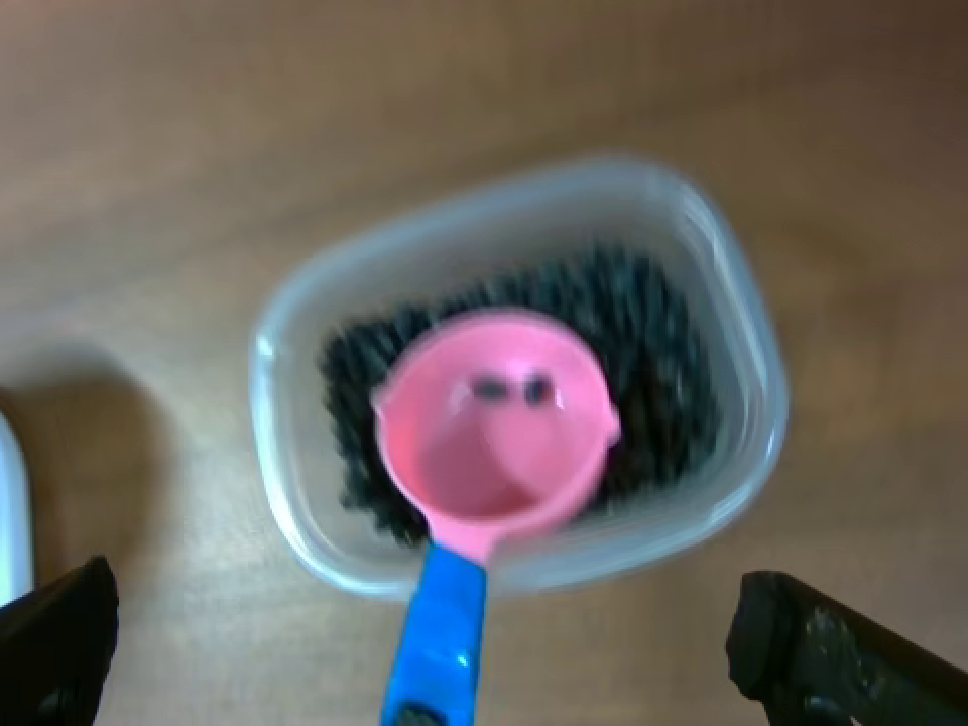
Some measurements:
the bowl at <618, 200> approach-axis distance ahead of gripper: 13.6 cm
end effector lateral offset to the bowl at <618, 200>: 5.6 cm to the right
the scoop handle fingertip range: 9.5 cm
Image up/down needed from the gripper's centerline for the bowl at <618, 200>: up
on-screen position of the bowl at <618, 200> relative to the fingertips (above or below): above
